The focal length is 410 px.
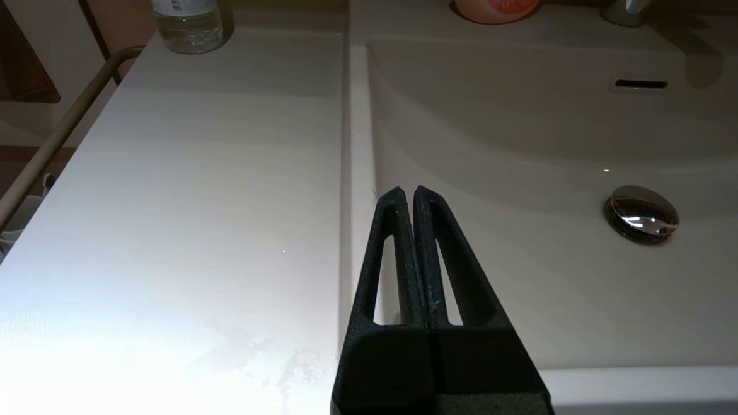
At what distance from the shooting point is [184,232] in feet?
0.98

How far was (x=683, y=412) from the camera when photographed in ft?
0.59

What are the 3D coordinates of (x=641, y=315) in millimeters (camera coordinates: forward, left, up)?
(340, -233, -92)

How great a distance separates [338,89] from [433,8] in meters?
0.14

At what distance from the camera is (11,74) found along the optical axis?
544 mm

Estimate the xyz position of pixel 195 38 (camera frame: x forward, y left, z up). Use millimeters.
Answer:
(447, 188, 183)

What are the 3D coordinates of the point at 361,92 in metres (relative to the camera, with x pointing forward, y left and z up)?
(0.316, 0.006, 0.088)

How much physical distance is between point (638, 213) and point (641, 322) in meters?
0.12

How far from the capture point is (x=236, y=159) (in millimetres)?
351

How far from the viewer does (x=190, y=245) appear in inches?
11.45

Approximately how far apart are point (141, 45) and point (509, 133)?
0.45 meters

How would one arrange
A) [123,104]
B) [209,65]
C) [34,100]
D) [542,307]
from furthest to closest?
1. [34,100]
2. [209,65]
3. [123,104]
4. [542,307]

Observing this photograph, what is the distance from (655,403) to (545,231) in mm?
236

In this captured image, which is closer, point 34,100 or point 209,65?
point 209,65

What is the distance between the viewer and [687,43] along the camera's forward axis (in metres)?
0.43

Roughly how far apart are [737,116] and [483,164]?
0.28 meters

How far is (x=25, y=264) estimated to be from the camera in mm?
275

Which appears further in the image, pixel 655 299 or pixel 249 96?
pixel 249 96

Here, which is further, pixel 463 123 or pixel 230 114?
pixel 463 123

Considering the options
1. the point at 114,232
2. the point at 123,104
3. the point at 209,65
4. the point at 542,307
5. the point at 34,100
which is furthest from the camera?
the point at 34,100

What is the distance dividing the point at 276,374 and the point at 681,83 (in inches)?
19.06

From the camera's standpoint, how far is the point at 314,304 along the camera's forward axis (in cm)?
26.5

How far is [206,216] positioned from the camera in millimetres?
310
